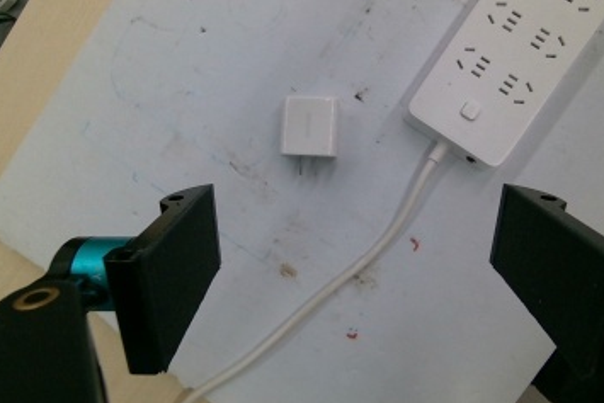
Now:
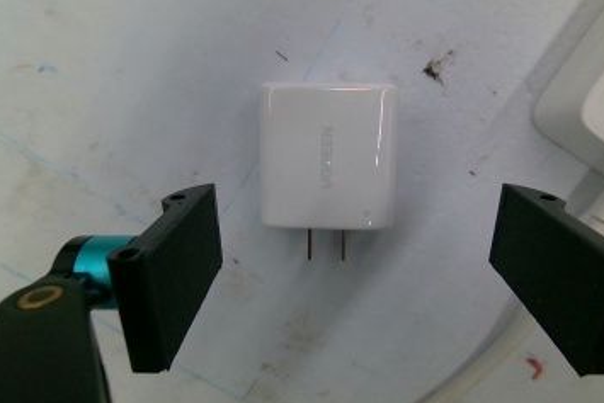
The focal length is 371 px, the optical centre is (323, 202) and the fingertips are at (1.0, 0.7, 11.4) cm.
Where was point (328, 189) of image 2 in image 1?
[308, 137]
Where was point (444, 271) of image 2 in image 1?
[367, 189]
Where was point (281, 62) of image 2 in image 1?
[293, 91]
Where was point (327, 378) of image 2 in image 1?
[307, 248]
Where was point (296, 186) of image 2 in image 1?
[295, 136]
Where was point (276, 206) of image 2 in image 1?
[286, 144]
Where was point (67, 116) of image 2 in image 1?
[195, 113]
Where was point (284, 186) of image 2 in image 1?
[290, 136]
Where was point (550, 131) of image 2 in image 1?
[409, 122]
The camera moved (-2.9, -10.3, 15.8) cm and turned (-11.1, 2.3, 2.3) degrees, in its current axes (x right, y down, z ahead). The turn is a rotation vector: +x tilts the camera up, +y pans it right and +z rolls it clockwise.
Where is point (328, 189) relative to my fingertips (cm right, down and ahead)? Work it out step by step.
In image 1: (308, 137)
Lens distortion: small
Without the rotation = (308, 137) rotated by (11.1, -2.3, -2.3) degrees = (288, 60)
Parallax in y = 60 - 189 = -129 px
Pixels from centre = 60 - 202 = -142 px
Depth = (focal length × move down - pixels from centre × move ahead) / parallax = (371 × (-10.3) - (-142) × 15.8) / (-129) = (-3821.3 - (-2243.6)) / (-129) = -1577.7 / (-129) = 12.2 cm
Right of the camera = (x - centre x) × depth / focal length = (328 - 323) × 12.2 / 371 = 0.2 cm
Down from the camera = (y - centre y) × depth / focal length = (189 - 202) × 12.2 / 371 = -0.4 cm
From the fingertips = (right, down, depth) - fingertips = (0.2, -0.4, 12.2) - (1.0, 0.7, 11.4) = (-0.8, -1.1, 0.8) cm
Between the fingers? maybe
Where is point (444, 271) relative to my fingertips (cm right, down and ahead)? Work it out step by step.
In image 1: (367, 189)
Lens distortion: small
Without the rotation = (367, 189) rotated by (11.1, -2.3, -2.3) degrees = (351, 114)
Parallax in y = 114 - 271 = -157 px
Pixels from centre = 114 - 202 = -88 px
Depth = (focal length × move down - pixels from centre × move ahead) / parallax = (371 × (-10.3) - (-88) × 15.8) / (-157) = (-3821.3 - (-1390.4)) / (-157) = -2430.9 / (-157) = 15.5 cm
Right of the camera = (x - centre x) × depth / focal length = (444 - 323) × 15.5 / 371 = 5.1 cm
Down from the camera = (y - centre y) × depth / focal length = (271 - 202) × 15.5 / 371 = 2.9 cm
From the fingertips = (right, down, depth) - fingertips = (5.1, 2.9, 15.5) - (1.0, 0.7, 11.4) = (4.1, 2.2, 4.1) cm
Between the fingers? no
